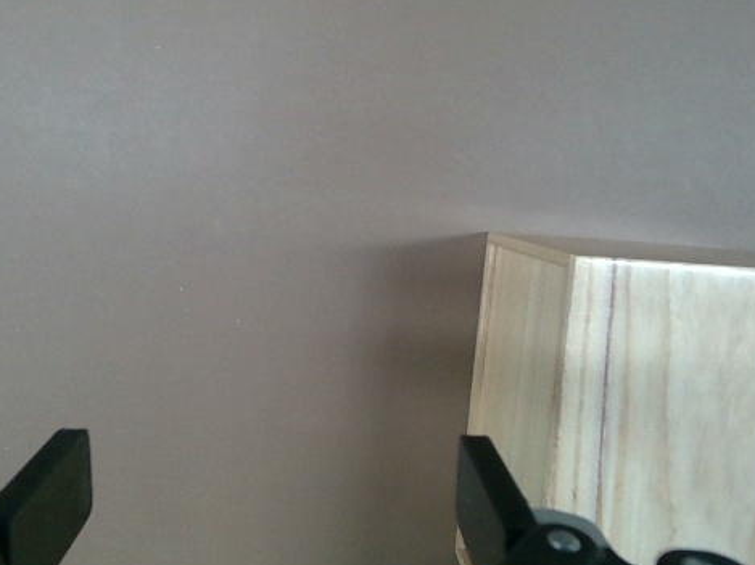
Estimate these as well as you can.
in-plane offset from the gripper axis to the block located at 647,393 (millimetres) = 246 to the right; 73 down
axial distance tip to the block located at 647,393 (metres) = 0.27
